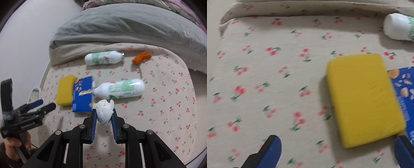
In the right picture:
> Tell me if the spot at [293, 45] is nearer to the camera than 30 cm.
Yep.
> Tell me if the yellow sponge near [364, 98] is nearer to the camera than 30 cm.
Yep.
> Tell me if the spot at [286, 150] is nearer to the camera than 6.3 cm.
Nope.
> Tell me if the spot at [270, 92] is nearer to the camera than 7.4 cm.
Nope.
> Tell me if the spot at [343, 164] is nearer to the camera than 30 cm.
Yep.
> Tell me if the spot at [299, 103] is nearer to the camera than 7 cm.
Nope.
